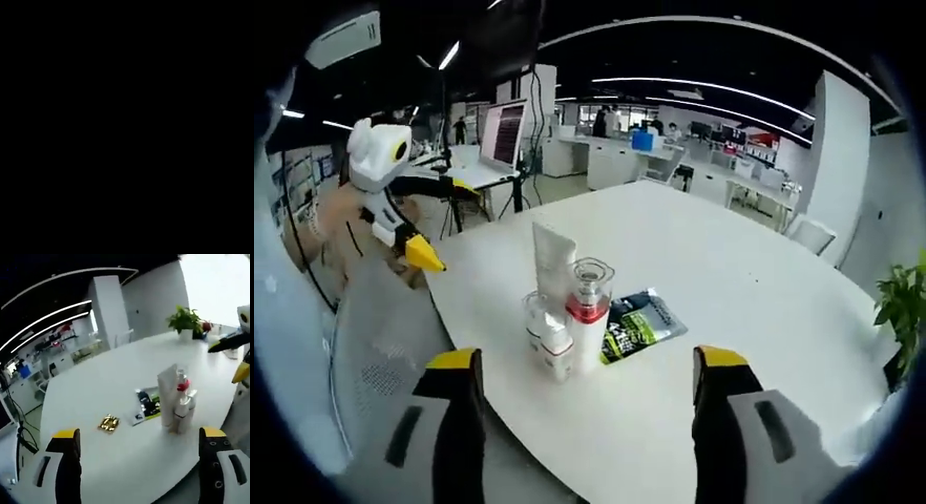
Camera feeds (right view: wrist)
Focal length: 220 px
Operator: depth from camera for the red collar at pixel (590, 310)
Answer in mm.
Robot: 203 mm
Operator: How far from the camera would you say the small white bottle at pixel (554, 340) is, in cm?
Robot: 20.4 cm
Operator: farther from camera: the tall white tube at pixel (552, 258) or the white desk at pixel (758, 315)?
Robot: the white desk
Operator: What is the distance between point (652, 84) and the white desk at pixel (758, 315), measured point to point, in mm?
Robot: 5538 mm
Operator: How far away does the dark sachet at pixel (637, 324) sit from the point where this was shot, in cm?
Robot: 34.1 cm
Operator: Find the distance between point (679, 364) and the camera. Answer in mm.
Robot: 279 mm
